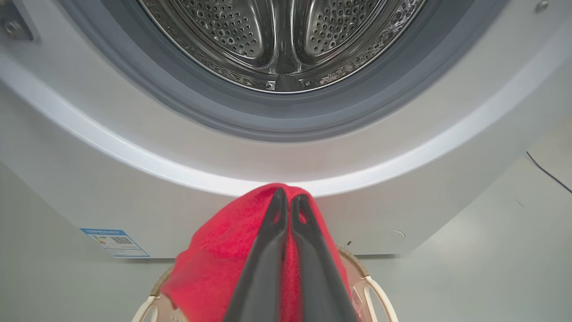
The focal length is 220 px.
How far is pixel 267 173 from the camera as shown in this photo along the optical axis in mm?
265

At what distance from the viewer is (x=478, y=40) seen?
0.546ft

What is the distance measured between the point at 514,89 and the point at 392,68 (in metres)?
0.110

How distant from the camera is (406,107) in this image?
0.209 meters

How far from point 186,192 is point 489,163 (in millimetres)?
352

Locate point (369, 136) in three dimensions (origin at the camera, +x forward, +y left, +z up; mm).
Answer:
(234, -90, 37)

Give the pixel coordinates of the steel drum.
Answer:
[277, 40]

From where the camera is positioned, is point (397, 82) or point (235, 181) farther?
point (235, 181)

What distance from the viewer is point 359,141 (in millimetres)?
239

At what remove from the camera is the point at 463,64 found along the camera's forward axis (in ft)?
0.590

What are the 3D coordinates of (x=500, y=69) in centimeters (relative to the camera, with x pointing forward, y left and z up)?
(18.0, -18.6, 8.8)

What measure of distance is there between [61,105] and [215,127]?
5.32 inches

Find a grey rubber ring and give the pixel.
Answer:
[286,120]

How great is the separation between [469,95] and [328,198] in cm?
17.4

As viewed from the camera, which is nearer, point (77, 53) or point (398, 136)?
point (77, 53)

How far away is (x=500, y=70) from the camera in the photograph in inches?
7.12

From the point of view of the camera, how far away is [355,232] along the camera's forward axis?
0.352 m

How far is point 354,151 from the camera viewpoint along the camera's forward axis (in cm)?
24.8
